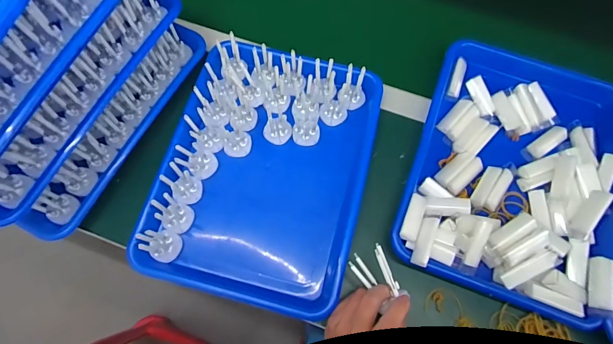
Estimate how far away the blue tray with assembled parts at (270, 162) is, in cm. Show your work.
Edges: (293, 53), (232, 299)
Actual span ~ 32.4 cm
Span in the image = sqrt((293 - 232)**2 + (299 - 53)**2) = 253 px
Focal length ~ 360 px
Distance from the camera = focal length * actual span / span in the image = 360 * 32.4 / 253 = 46.1 cm
